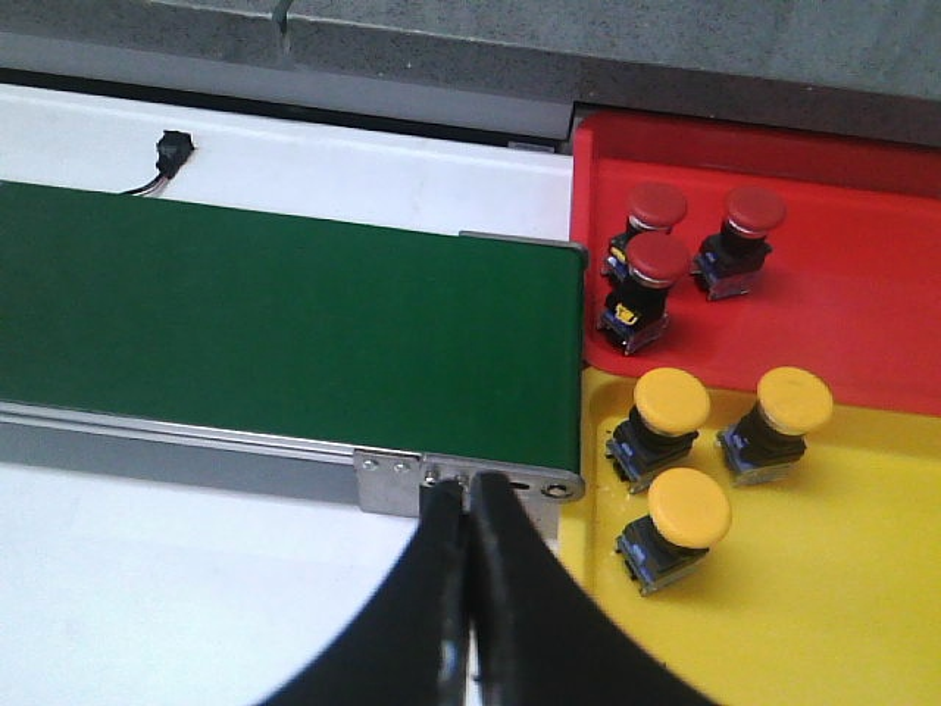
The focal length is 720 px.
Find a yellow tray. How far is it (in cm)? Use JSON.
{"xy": [812, 606], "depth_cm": 38.2}
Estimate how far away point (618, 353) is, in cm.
47.3
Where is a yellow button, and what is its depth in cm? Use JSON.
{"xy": [691, 511], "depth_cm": 33.1}
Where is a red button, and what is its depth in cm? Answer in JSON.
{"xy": [657, 205], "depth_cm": 45.2}
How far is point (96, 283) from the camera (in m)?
0.403
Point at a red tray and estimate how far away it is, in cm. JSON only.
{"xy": [844, 300], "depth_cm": 51.2}
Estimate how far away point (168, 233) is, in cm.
42.6
